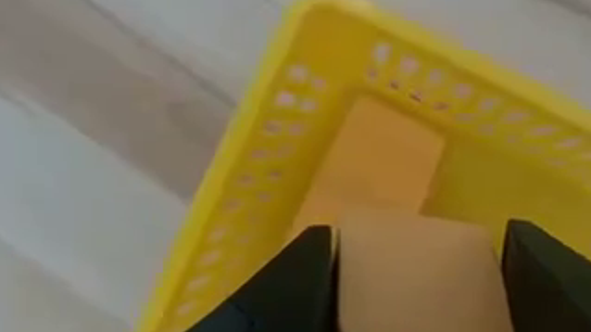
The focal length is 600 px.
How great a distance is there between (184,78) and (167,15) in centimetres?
2.0

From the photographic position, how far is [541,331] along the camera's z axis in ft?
0.25

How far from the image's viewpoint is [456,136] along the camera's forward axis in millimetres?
175

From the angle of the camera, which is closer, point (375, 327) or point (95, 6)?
point (375, 327)

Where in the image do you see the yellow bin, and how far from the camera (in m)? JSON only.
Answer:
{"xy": [234, 166], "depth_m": 0.131}

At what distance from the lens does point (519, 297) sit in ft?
0.28

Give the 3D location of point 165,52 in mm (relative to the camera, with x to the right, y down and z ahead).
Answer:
(-39, -35, 187)

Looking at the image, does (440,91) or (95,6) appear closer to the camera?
(440,91)

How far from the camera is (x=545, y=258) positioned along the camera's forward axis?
0.277ft

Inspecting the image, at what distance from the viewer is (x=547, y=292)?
0.08 meters

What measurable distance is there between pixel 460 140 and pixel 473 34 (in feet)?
0.10

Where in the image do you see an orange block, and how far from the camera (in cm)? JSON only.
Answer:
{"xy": [415, 299], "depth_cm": 9.0}

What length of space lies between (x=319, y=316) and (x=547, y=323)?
2.9 centimetres

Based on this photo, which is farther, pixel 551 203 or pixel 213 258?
pixel 551 203

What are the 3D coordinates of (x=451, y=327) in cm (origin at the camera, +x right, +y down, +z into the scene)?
(2.3, 2.4, 8.7)

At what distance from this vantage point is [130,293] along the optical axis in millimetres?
196

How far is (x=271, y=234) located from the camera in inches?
6.74

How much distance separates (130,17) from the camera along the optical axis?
18.8 centimetres

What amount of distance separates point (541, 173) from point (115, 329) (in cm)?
14.2
